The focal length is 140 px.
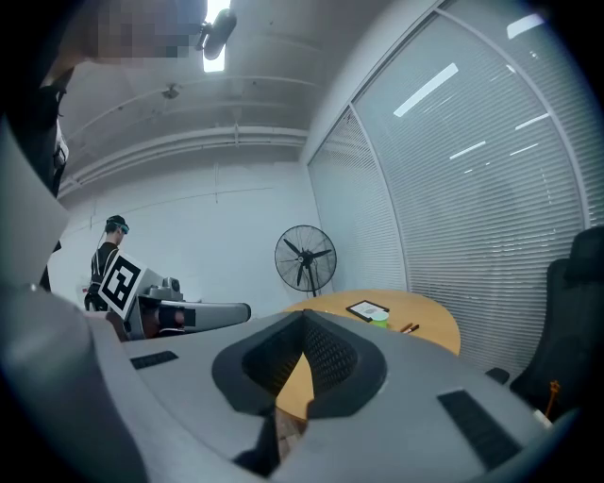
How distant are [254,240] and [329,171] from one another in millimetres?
1288

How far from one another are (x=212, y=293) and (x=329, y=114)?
2.604 metres

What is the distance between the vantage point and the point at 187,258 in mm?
1595

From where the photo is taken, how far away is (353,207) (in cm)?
131.2

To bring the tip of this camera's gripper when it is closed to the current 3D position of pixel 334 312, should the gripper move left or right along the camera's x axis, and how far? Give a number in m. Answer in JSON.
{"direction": "right", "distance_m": 0.192}

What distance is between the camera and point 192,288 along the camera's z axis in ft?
5.115

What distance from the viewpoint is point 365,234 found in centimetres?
122.8

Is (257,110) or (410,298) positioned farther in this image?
(257,110)

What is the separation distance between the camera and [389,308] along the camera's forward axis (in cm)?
66.4

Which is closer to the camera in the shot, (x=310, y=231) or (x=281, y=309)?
(x=310, y=231)

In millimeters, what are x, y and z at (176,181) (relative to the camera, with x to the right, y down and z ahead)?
(-1894, -899, 1642)

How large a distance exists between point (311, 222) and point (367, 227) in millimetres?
969

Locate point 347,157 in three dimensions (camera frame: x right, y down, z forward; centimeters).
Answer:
(43.1, -81.8, 123.8)

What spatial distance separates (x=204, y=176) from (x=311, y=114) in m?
1.773

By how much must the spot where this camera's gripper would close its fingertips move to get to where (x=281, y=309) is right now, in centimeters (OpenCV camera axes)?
(-29.0, 89.3, 174.6)

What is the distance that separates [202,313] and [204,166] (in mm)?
2479

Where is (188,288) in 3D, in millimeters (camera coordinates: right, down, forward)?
(-1517, 619, 1543)

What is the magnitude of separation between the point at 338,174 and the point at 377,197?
22.92 inches

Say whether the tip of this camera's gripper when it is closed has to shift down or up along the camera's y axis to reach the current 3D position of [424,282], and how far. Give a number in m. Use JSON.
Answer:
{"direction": "down", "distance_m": 0.224}

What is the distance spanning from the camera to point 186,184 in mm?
1681

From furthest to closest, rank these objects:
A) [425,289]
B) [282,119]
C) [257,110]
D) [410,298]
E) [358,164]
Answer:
1. [282,119]
2. [257,110]
3. [358,164]
4. [425,289]
5. [410,298]

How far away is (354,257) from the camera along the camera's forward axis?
1.420 m

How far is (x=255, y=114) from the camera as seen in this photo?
176.8 centimetres

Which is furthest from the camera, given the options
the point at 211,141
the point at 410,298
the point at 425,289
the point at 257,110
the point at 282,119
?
the point at 282,119

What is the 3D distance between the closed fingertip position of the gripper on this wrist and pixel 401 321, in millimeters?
693

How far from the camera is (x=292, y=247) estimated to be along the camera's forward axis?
5.434ft

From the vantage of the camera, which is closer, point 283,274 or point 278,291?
point 283,274
